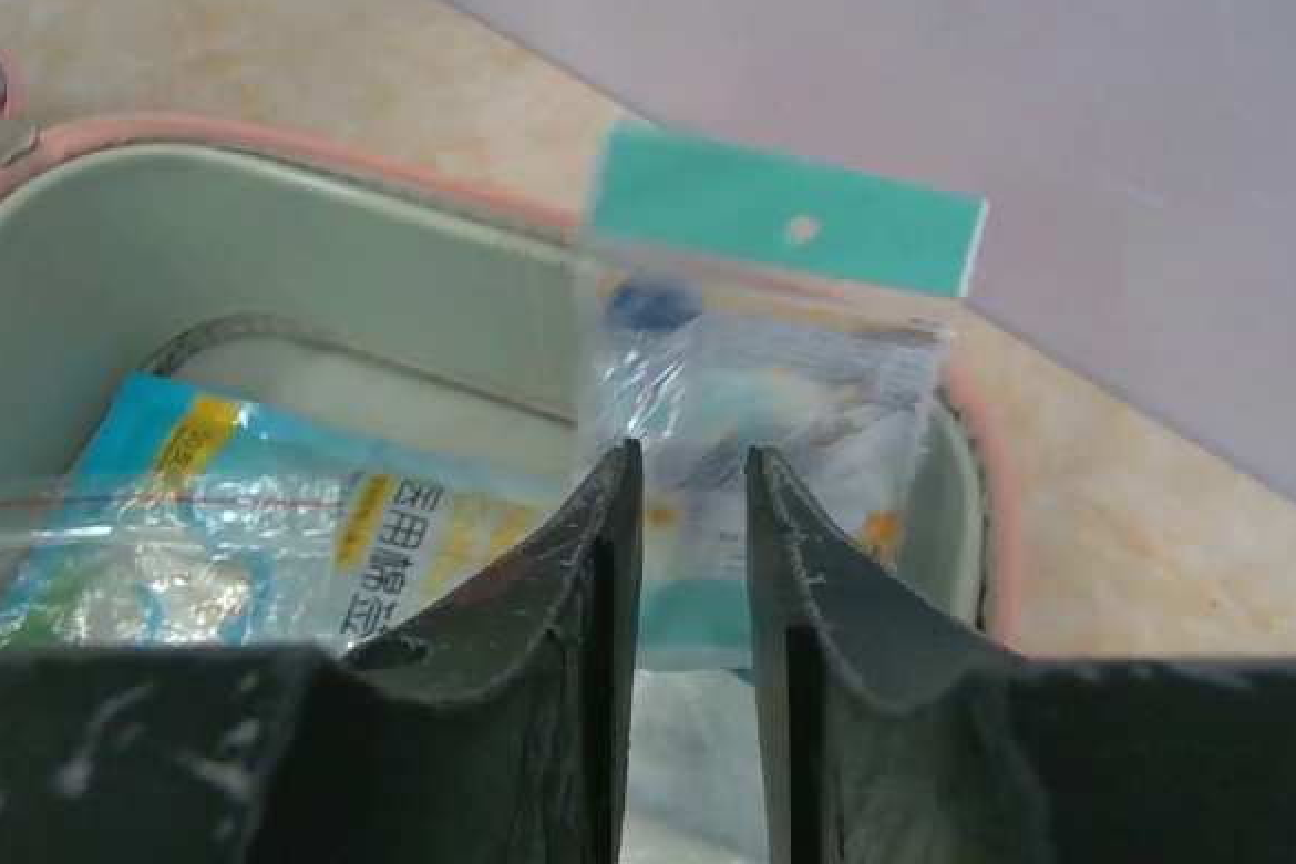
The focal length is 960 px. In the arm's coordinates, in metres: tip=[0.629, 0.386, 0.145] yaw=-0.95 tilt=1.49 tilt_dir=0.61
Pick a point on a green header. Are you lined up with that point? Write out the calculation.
Green header: pixel (785, 213)
Going straight down, the gripper lands at: (695, 470)
Offset right in the image: about 0.010 m
Offset up in the image: about 0.029 m
Image right, in the arm's axes = (cos(yaw), sin(yaw)) = (cos(-0.95), sin(-0.95)) = (0.582, -0.813)
Image up, in the arm's axes = (-sin(yaw), cos(yaw)) = (0.813, 0.582)
Move = offset right * image right + offset up * image up = 0.010 * (0.582, -0.813) + 0.029 * (0.813, 0.582) = (0.029, 0.009) m
New position = tip + move = (0.629, 0.386) + (0.029, 0.009) = (0.658, 0.395) m
Length of the move = sqrt(0.029^2 + 0.009^2) = 0.030 m
Lined up (within 0.02 m)? 0.030 >= 0.02, so no
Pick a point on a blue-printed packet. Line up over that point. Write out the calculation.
Blue-printed packet: pixel (224, 530)
Going straight down, the gripper lands at: (695, 470)
Offset right in the image: about -0.103 m
Offset up in the image: about 0.023 m, after correcting for the viewing angle (in raw pixels, the point is below the landing spot)
Image right, in the arm's axes = (cos(yaw), sin(yaw)) = (cos(-0.95), sin(-0.95)) = (0.582, -0.813)
Image up, in the arm's axes = (-sin(yaw), cos(yaw)) = (0.813, 0.582)
Move = offset right * image right + offset up * image up = -0.103 * (0.582, -0.813) + 0.023 * (0.813, 0.582) = (-0.041, 0.097) m
New position = tip + move = (0.629, 0.386) + (-0.041, 0.097) = (0.588, 0.483) m
Length of the move = sqrt((-0.041)^2 + 0.097^2) = 0.105 m
Lined up to begin with (within 0.02 m)? 0.105 >= 0.02, so no
